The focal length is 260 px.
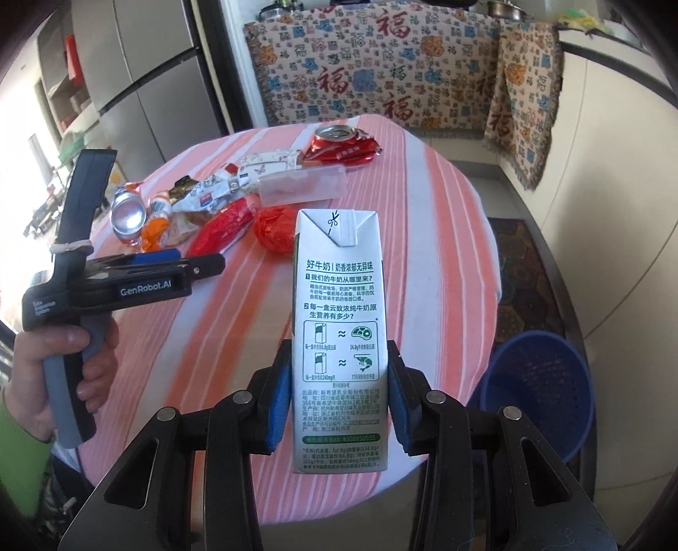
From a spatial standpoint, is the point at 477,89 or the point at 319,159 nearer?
the point at 319,159

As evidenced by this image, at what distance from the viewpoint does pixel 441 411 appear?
2.72 inches

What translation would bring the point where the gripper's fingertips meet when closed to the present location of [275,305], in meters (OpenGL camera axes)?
(-0.048, 0.017, -0.071)

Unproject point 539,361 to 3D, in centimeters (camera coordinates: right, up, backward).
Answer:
(41.0, -16.4, -38.6)

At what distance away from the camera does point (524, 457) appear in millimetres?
48

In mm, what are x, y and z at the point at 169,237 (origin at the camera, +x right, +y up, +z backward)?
(-183, 47, -242)

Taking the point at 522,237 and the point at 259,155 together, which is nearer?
the point at 259,155

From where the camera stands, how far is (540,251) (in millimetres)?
733

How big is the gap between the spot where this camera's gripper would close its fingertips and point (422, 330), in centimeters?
7.2

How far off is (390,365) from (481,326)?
0.11 meters

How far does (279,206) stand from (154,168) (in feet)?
4.53

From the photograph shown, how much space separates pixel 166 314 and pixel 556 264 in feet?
3.18

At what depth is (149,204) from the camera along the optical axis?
254 millimetres

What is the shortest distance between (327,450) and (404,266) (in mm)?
153

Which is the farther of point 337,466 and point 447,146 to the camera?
point 447,146

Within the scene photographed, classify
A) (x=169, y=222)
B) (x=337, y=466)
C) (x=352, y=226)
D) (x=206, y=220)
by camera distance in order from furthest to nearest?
1. (x=206, y=220)
2. (x=169, y=222)
3. (x=352, y=226)
4. (x=337, y=466)

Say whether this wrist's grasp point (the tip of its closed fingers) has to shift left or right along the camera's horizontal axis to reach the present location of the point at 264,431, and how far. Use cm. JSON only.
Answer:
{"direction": "left", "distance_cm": 2.2}

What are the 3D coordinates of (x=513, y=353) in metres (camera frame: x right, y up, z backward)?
(0.333, -0.137, -0.390)

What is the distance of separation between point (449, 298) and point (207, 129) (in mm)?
1201

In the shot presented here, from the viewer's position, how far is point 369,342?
0.348 feet

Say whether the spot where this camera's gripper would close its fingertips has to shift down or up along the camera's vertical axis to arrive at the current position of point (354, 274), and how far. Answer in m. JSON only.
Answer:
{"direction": "up", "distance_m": 0.039}

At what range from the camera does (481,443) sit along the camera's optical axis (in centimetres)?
6.1

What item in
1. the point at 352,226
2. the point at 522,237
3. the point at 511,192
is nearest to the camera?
the point at 352,226

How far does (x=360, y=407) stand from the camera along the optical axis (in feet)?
0.31

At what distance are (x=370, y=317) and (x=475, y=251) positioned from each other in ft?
0.49

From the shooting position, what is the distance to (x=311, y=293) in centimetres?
11.0

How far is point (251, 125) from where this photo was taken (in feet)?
2.97
